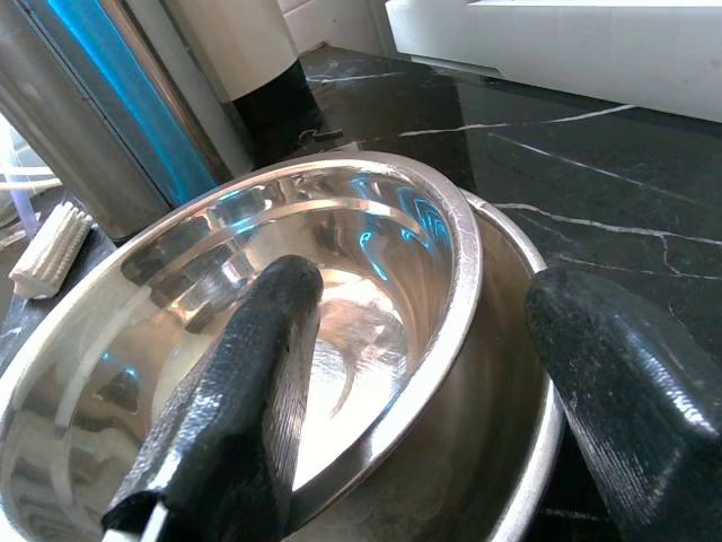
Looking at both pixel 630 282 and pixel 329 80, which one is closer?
pixel 630 282

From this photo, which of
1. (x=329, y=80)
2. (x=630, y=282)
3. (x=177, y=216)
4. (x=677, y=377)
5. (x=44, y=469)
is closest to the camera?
(x=677, y=377)

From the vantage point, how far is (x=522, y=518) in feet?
0.256

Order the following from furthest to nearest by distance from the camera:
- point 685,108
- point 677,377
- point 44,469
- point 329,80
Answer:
point 329,80, point 685,108, point 44,469, point 677,377

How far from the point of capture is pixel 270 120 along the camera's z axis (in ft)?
1.190

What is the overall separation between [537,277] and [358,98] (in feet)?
0.937

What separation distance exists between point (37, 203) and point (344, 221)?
1.174ft

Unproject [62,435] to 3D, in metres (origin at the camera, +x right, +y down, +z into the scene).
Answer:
(-0.089, 0.051, 0.135)

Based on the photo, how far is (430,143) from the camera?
258 millimetres

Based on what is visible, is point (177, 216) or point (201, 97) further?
point (201, 97)

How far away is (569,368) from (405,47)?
418 millimetres

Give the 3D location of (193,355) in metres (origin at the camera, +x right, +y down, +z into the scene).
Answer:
(-0.063, 0.034, 0.171)

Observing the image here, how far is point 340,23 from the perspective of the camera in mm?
522

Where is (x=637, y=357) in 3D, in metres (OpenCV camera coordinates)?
(0.039, 0.013, 0.063)

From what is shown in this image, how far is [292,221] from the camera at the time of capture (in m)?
0.172

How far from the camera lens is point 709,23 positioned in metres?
0.201

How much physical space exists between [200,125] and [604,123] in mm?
215

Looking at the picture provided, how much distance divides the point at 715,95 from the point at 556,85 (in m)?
0.092

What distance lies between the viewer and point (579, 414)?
0.078 m

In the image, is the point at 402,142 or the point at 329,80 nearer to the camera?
the point at 402,142

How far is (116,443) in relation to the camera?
14.4 centimetres

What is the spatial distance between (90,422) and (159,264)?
0.061 m

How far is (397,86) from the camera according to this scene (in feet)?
1.106
